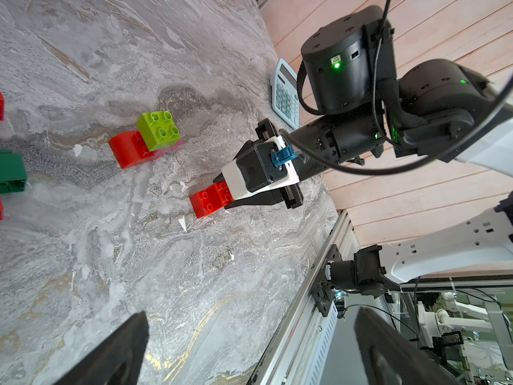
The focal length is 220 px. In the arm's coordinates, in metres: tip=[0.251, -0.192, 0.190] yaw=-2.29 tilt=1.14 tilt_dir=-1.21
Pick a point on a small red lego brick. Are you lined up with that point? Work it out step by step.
Small red lego brick: pixel (209, 199)
Spot straight below the gripper: (120, 315)
Offset right in the image ≈ 0.069 m
Offset up in the image ≈ 0.128 m
Image right, in the arm's axes = (cos(yaw), sin(yaw)) = (cos(-2.29), sin(-2.29)) = (-0.659, -0.752)
Image up, in the arm's axes = (-sin(yaw), cos(yaw)) = (0.752, -0.659)
Move = offset right * image right + offset up * image up = 0.069 * (-0.659, -0.752) + 0.128 * (0.752, -0.659) = (0.051, -0.136) m
Goal = tip + move = (0.251, -0.192) + (0.051, -0.136) = (0.302, -0.328) m
Distance to move = sqrt(0.051^2 + (-0.136)^2) = 0.145 m
Lined up (within 0.02 m)? 0.145 >= 0.02, so no
